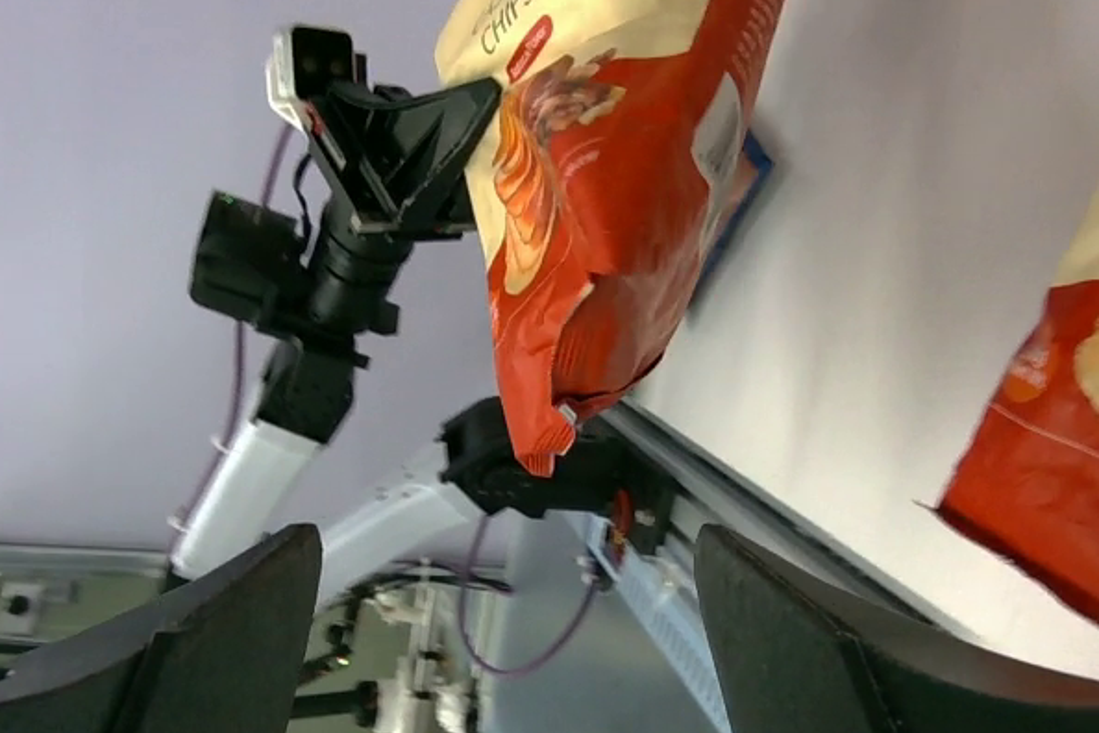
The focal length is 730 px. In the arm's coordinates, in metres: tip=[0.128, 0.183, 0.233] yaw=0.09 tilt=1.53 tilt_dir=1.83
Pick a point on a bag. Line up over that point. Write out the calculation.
Bag: pixel (600, 173)
Going straight down, the gripper lands: right of the picture
Gap right in the picture ≈ -0.008 m
Gap up in the picture ≈ 0.126 m
Picture right, in the arm's axes = (cos(yaw), sin(yaw)) = (cos(0.09), sin(0.09)) = (0.996, 0.090)
Picture up, in the arm's axes = (-sin(yaw), cos(yaw)) = (-0.090, 0.996)
Move = gap right × picture right + gap up × picture up = -0.008 × (0.996, 0.090) + 0.126 × (-0.090, 0.996) = (-0.019, 0.125) m
New position = tip + move = (0.128, 0.183) + (-0.019, 0.125) = (0.109, 0.308) m
Distance to move = √((-0.019)² + 0.125²) = 0.126 m
Lined up before the move (within 0.02 m)? 0.126 ≥ 0.02, so no
